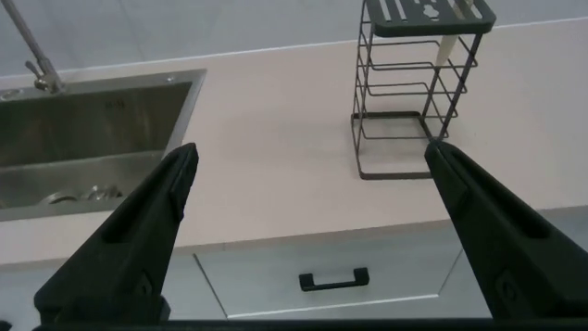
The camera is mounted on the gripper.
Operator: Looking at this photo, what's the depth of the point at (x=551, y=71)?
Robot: 605 millimeters
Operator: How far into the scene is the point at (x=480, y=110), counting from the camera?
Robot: 513 millimeters
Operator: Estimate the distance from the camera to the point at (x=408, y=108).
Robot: 532 millimeters
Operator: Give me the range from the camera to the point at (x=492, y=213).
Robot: 86 millimeters
